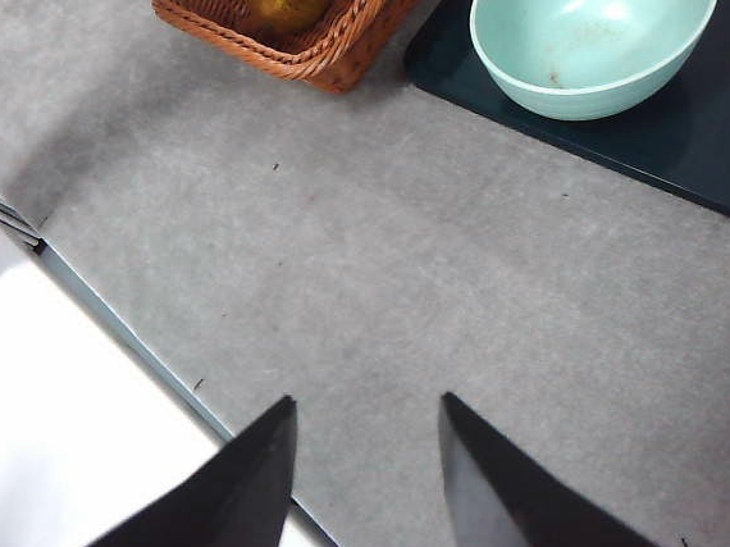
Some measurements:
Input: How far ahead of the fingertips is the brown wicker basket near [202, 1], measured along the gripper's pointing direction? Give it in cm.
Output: Roughly 39.6 cm
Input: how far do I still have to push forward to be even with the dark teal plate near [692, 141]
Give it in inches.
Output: Roughly 8.2 in
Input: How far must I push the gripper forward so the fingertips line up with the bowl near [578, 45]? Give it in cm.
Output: Roughly 27.5 cm
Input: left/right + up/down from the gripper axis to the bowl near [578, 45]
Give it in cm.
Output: Right: 12.9 cm and up: 7.5 cm
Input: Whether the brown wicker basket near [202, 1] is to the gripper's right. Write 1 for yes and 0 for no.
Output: 0
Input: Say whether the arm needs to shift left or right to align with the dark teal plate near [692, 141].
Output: Right
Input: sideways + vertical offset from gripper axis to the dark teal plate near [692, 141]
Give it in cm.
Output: Right: 17.3 cm and up: 2.7 cm
